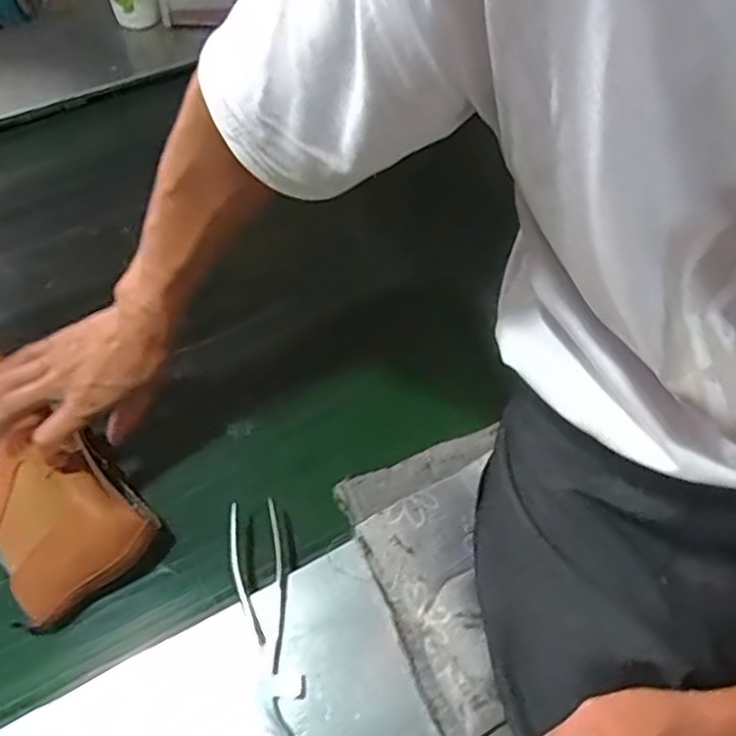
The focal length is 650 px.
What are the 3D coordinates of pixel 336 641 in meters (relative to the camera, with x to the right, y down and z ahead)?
(-0.028, 0.236, 0.558)

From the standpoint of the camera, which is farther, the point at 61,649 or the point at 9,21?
the point at 9,21

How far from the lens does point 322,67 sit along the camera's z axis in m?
0.321

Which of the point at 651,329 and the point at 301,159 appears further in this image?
the point at 301,159

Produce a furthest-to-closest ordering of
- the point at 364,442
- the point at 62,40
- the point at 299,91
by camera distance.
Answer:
the point at 62,40 → the point at 364,442 → the point at 299,91

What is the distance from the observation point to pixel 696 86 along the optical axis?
213 mm

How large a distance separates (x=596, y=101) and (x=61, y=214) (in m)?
0.804

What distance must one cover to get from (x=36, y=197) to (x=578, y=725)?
86.5 centimetres

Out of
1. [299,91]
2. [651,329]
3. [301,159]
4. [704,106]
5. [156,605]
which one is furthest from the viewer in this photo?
[156,605]

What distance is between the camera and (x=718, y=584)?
0.418m

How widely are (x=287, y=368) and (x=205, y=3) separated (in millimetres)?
668

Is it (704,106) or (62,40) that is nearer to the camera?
(704,106)

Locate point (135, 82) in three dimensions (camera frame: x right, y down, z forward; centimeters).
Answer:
(-34.8, -42.7, 97.6)

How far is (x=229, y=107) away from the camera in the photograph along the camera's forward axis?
0.399m

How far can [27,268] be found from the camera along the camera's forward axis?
2.650 feet

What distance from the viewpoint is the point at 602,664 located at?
0.418 metres

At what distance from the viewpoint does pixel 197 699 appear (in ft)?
1.751

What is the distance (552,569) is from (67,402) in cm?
40.9

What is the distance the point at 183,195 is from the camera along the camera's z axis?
46.8cm

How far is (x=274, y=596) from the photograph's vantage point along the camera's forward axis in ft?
1.893

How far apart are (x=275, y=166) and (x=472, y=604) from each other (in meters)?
0.363

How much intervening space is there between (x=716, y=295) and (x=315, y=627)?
16.67 inches

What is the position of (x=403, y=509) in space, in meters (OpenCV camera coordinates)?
(0.031, 0.123, 0.563)
